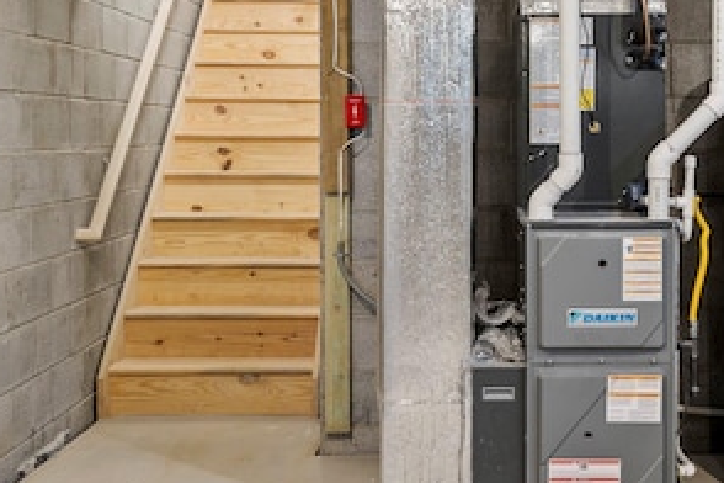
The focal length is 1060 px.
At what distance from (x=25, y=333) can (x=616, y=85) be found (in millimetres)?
1960

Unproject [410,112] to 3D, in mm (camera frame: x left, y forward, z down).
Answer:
(-127, 2772, -335)

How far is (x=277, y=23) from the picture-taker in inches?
218

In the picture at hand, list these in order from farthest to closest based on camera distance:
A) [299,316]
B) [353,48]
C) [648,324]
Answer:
[299,316] → [353,48] → [648,324]

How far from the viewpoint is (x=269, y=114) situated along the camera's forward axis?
5.06 metres

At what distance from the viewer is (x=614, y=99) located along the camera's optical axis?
2838 mm

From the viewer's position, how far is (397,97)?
277 centimetres

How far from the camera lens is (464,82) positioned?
277 cm

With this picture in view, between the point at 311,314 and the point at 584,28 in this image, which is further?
the point at 311,314

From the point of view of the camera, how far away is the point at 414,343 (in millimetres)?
2799

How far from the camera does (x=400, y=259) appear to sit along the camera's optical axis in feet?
9.19

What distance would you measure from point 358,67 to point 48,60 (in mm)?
1000

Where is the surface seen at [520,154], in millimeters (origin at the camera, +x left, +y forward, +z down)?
(-452, 2998, -249)

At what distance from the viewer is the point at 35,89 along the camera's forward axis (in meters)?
3.53

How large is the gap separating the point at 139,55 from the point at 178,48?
593 millimetres

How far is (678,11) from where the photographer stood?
3.33 m

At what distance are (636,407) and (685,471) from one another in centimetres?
22

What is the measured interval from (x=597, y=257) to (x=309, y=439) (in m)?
1.47

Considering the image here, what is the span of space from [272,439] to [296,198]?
4.20 ft

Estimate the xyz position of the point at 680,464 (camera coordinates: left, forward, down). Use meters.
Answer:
(-0.84, 2.74, 0.59)

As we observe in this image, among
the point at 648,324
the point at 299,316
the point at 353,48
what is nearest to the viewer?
the point at 648,324

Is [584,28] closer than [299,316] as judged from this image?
Yes

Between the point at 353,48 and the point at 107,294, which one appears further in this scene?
the point at 107,294
